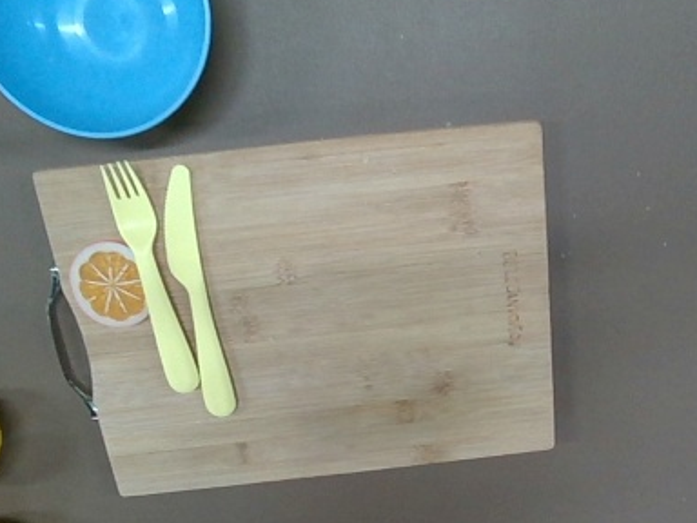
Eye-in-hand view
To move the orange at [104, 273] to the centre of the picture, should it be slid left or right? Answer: right
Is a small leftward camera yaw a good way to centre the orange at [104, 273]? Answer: yes
